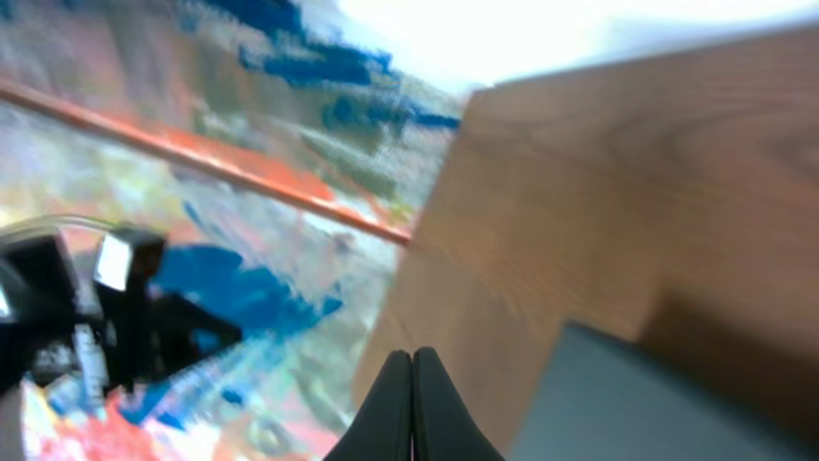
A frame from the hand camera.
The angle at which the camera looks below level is 18°.
